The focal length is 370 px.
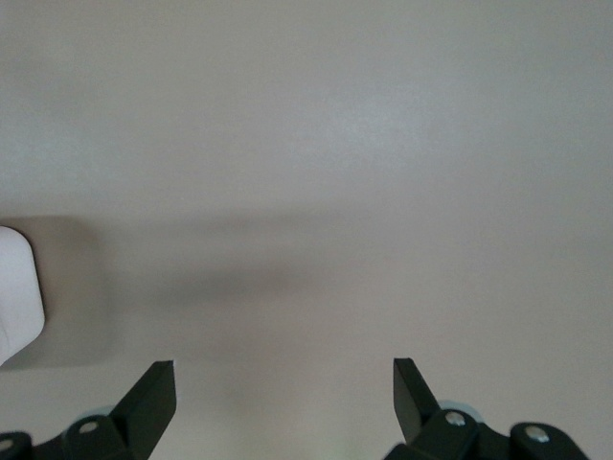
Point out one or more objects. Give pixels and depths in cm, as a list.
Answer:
- box (16,293): 53.3 cm

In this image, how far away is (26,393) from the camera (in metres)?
0.64

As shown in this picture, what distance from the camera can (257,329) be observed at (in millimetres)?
606

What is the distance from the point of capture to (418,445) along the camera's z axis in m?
0.10

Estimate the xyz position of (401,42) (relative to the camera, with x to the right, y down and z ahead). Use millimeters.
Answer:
(132, -268, 522)

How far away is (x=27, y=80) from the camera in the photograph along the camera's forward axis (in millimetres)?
542

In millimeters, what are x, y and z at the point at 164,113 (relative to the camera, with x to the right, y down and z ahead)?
(-214, -175, 547)

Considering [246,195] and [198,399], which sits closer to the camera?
[246,195]

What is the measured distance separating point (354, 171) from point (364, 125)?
6.8 centimetres

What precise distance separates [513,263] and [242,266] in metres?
0.42

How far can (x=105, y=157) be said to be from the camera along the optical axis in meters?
0.56

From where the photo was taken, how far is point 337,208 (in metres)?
0.57

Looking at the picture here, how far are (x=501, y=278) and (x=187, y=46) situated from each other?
58.9 centimetres

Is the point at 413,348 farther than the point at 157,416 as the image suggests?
Yes

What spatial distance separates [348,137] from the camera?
0.55 m

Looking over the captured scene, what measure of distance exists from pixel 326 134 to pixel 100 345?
50.8 cm

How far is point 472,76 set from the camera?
528 mm

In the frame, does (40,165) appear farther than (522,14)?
Yes
